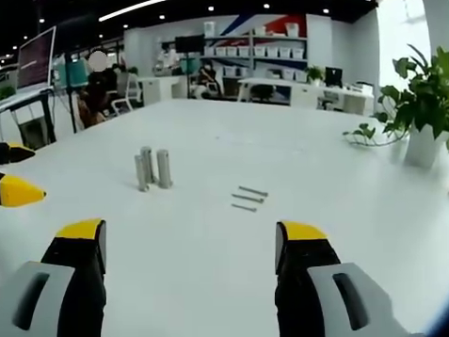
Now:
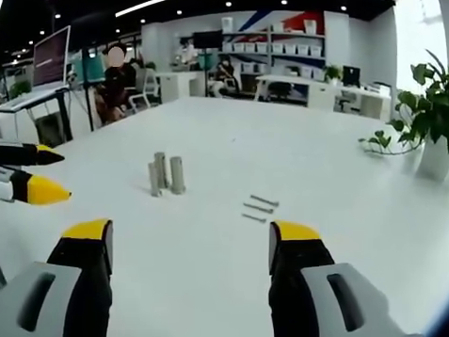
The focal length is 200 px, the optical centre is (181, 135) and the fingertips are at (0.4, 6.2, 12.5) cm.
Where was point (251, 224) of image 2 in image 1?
[241, 214]
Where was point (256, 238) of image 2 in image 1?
[246, 228]
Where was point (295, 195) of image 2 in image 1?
[283, 185]
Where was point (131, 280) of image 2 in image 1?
[125, 277]
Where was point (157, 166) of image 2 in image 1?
[144, 160]
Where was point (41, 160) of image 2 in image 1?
[14, 158]
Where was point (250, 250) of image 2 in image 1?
[243, 240]
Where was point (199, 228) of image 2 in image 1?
[189, 220]
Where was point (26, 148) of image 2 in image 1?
out of view
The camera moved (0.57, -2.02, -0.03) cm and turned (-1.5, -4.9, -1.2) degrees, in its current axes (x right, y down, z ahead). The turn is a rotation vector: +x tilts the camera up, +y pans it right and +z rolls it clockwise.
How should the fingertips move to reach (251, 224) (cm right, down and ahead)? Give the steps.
In image 1: (241, 214)
Lens distortion: too large to triangulate
Estimated depth ≈ 25.6 cm
Right of the camera ≈ 10.1 cm
Down from the camera ≈ 12.9 cm
Offset = (right, down, depth) − fingertips = (10.1, 12.9, 25.6) − (0.4, 6.2, 12.5) = (9.7, 6.7, 13.1) cm
Is that point where the fingertips would close? no
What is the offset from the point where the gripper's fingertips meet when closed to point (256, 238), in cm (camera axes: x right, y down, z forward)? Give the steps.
In image 1: (246, 228)
Lens distortion: too large to triangulate
Estimated depth ≈ 22.9 cm
Right of the camera ≈ 10.1 cm
Down from the camera ≈ 13.9 cm
Offset = (right, down, depth) − fingertips = (10.1, 13.9, 22.9) − (0.4, 6.2, 12.5) = (9.7, 7.7, 10.4) cm
Is that point where the fingertips would close? no
